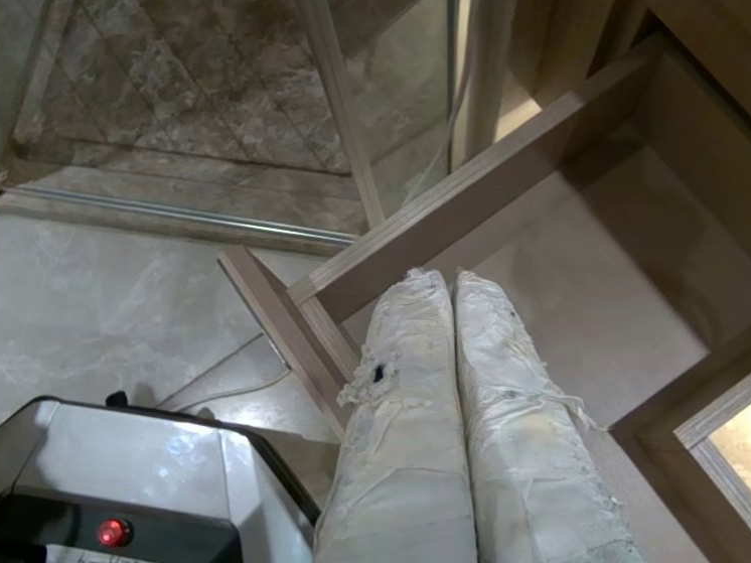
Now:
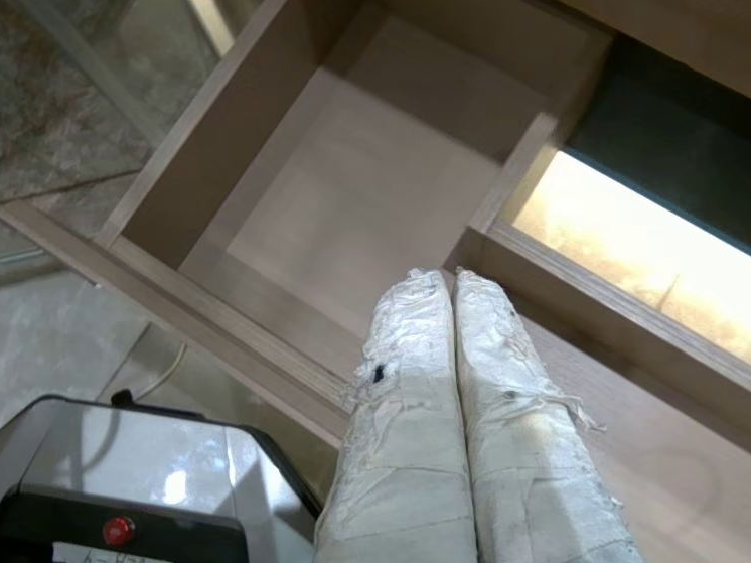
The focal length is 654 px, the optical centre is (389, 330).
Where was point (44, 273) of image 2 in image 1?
[191, 237]
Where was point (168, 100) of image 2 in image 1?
[389, 142]
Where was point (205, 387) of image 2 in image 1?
[303, 409]
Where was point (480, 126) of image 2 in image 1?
[700, 298]
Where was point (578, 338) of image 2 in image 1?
[720, 561]
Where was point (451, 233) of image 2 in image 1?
[628, 397]
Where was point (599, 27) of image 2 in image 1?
out of view
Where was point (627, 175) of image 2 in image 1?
out of view
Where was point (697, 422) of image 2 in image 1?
out of view
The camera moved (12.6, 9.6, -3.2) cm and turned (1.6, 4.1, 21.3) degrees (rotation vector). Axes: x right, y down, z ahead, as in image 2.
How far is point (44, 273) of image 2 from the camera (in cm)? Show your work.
Same point in image 1: (191, 237)
Lens distortion: small
With the camera's turn undone = (191, 237) rotated by (-1.6, -4.1, -21.3) degrees = (123, 342)
Parallax in x = 123 - 44 = 79 px
Pixels from centre = 123 - 389 = -266 px
Depth = (focal length * move right - pixels from centre * move ahead) / parallax = (654 * 12.6 - (-266) * (-3.2)) / 79 = (8240.4 - 851.2) / 79 = 7389.2 / 79 = 93.5 cm
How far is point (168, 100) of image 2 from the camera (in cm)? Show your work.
Same point in image 1: (389, 142)
Lens distortion: small
With the camera's turn undone = (389, 142) rotated by (-1.6, -4.1, -21.3) degrees = (278, 182)
Parallax in x = 278 - 168 = 110 px
Pixels from centre = 278 - 389 = -111 px
Depth = (focal length * move right - pixels from centre * move ahead) / parallax = (654 * 12.6 - (-111) * (-3.2)) / 110 = (8240.4 - 355.2) / 110 = 7885.2 / 110 = 71.7 cm
